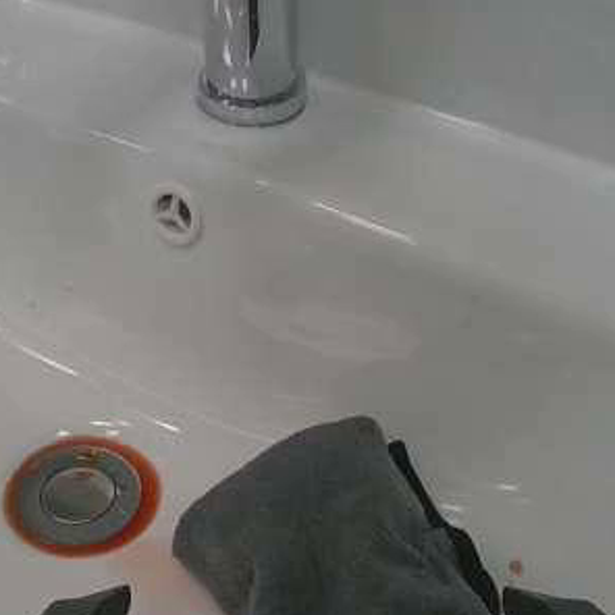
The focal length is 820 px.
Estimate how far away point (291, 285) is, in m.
0.343
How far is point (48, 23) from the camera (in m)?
0.427
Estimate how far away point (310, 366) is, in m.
0.355
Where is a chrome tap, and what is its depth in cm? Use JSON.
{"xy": [254, 84], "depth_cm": 35.3}
